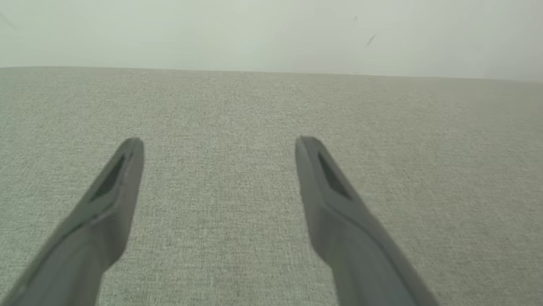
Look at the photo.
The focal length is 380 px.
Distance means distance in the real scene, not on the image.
What's the length of the vector from the spot at pixel column 157, row 174 to the spot at pixel column 317, row 176?
=> That's roughly 19.5cm.
What's the length of the vector from the spot at pixel column 401, row 147 to the spot at pixel column 219, row 119?
=> That's roughly 15.6cm.
What's the length of the vector from the spot at pixel column 94, row 269 to the spot at pixel column 349, row 112?
=> That's roughly 33.1cm.
i need the depth for the spot at pixel column 437, row 216
=> 27.0cm, roughly.
How far does the spot at pixel column 94, row 269 lie from the point of view of this shot?
=> 7.4cm, roughly.
How far is the spot at pixel column 349, row 112 from me, looking through this camera?
=> Roughly 37.9cm from the viewpoint.
How much more distant than the spot at pixel column 317, row 176 is the spot at pixel column 401, row 147?
=> That's about 23.6cm.
Which is closest to the camera between the spot at pixel column 219, row 119 and the spot at pixel column 157, row 174?
=> The spot at pixel column 157, row 174, I think.
